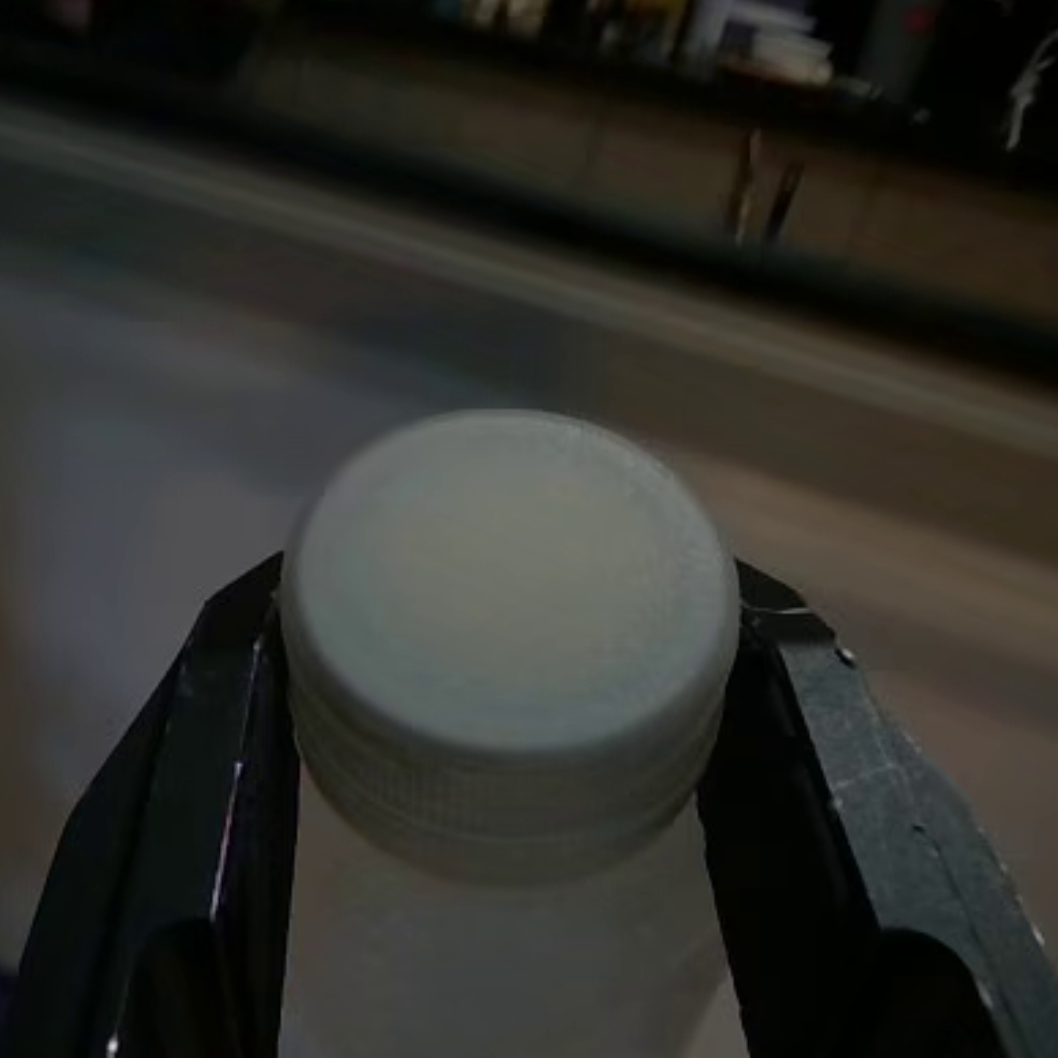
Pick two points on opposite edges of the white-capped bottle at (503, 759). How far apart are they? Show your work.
Physical size ~ 3.0 cm
Edge pixels: (303, 758), (703, 761)
Size in pixels = sqrt((703 - 303)**2 + (761 - 758)**2) = 400 px
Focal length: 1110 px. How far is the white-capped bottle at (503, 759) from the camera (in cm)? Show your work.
Depth = focal length * physical size / size in pixels = 1110 * 3.0 / 400 = 8.3 cm
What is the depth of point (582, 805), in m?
0.079
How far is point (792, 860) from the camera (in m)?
0.075
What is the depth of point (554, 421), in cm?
9.8
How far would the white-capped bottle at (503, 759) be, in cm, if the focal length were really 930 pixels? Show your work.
Depth = focal length * physical size / size in pixels = 930 * 3.0 / 400 = 7.0 cm
